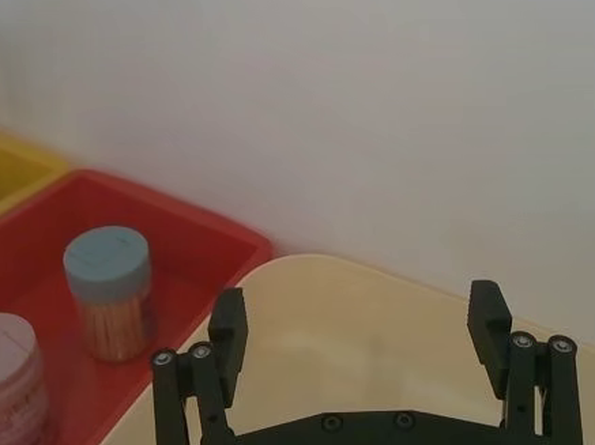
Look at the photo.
the blue lid @ (106, 261) how wide
No need to be exact. Spell it out.

five centimetres

Ranking the red plastic bin @ (7, 266) and the blue lid @ (106, 261) by distance from the camera, which comes out farther?

the red plastic bin

